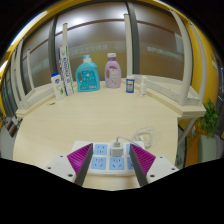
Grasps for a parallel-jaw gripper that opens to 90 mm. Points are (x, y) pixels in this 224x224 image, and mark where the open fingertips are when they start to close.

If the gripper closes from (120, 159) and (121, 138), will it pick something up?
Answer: Yes

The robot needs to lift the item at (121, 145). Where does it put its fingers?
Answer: [[106, 148], [127, 147]]

